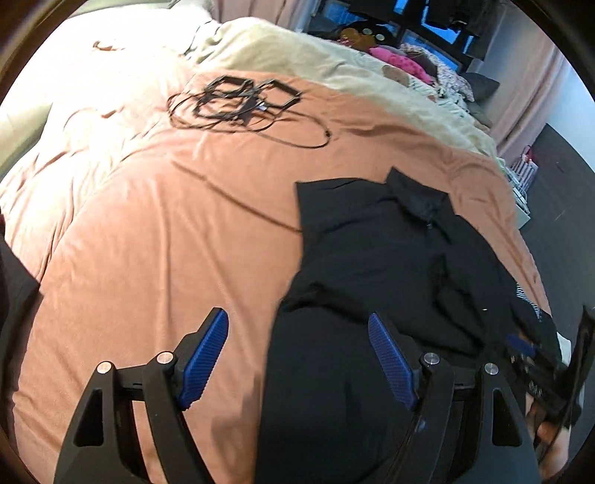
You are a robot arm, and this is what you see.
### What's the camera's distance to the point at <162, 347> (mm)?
176 mm.

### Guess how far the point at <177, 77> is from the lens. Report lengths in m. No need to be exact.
0.40 m.

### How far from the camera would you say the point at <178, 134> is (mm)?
368 mm.

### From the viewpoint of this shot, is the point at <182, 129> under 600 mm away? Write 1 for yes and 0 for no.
1

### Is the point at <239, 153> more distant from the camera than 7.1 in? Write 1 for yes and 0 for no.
1

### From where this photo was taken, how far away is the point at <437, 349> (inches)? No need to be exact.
9 in.

